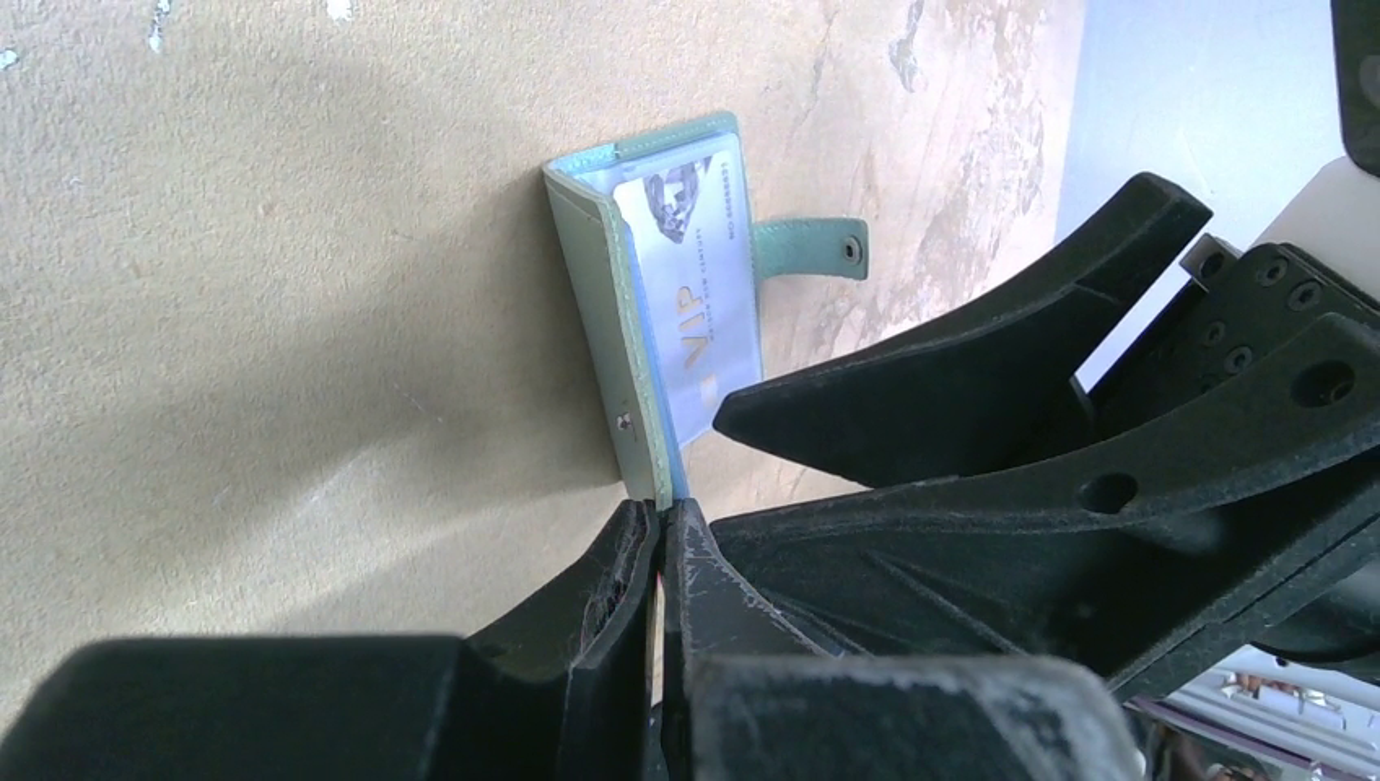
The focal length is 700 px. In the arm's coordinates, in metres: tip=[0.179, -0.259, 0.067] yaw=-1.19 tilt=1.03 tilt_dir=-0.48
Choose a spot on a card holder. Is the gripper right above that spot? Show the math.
Card holder: at (793, 244)
Where the gripper would land: (488, 456)
Offset right in the image: about 0.120 m
Offset up in the image: about 0.053 m
Image right, in the arm's axes = (cos(yaw), sin(yaw)) = (cos(-1.19), sin(-1.19)) = (0.372, -0.928)
Image up, in the arm's axes = (-sin(yaw), cos(yaw)) = (0.928, 0.372)
Move = offset right * image right + offset up * image up = 0.120 * (0.372, -0.928) + 0.053 * (0.928, 0.372) = (0.094, -0.092) m
Goal = tip + move = (0.179, -0.259) + (0.094, -0.092) = (0.273, -0.351) m
Length of the move = sqrt(0.094^2 + (-0.092)^2) = 0.132 m
Lined up (within 0.02 m)? 0.132 >= 0.02, so no
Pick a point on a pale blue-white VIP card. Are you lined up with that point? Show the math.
Pale blue-white VIP card: at (677, 194)
Where the gripper would land: (488, 456)
Offset right in the image: about 0.062 m
Offset up in the image: about 0.069 m
Image right, in the arm's axes = (cos(yaw), sin(yaw)) = (cos(-1.19), sin(-1.19)) = (0.372, -0.928)
Image up, in the arm's axes = (-sin(yaw), cos(yaw)) = (0.928, 0.372)
Move = offset right * image right + offset up * image up = 0.062 * (0.372, -0.928) + 0.069 * (0.928, 0.372) = (0.087, -0.032) m
Goal = tip + move = (0.179, -0.259) + (0.087, -0.032) = (0.266, -0.291) m
Length of the move = sqrt(0.087^2 + (-0.032)^2) = 0.093 m
Lined up (within 0.02 m)? 0.093 >= 0.02, so no
